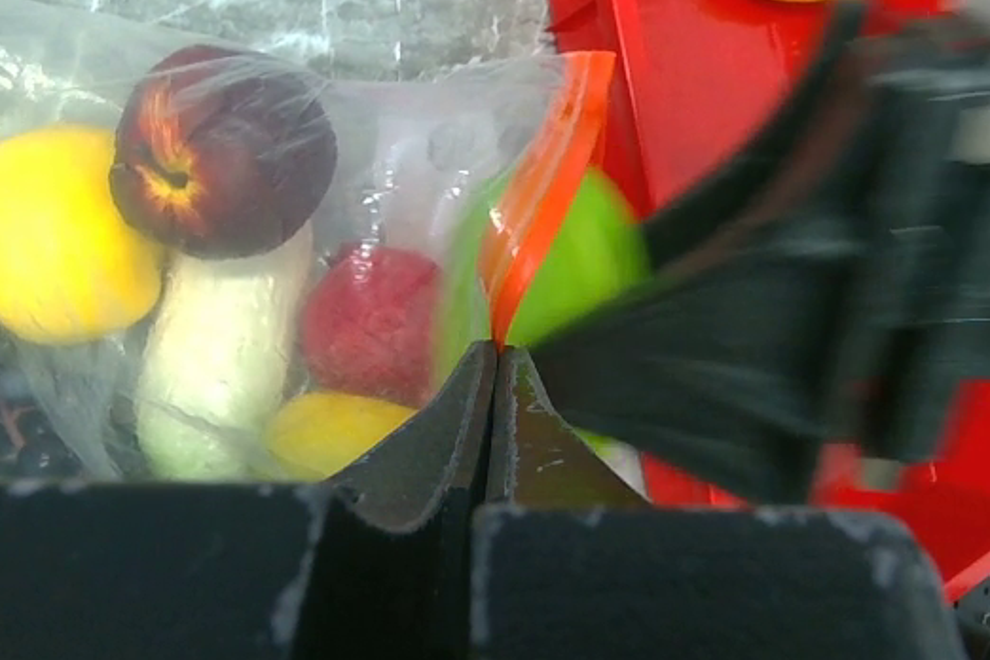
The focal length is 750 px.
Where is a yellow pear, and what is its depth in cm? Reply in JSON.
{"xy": [27, 230], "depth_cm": 24.1}
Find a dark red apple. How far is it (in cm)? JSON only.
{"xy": [224, 156], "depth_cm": 26.3}
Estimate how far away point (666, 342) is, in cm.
16.5
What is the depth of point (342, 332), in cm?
26.5
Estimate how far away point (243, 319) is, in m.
0.264
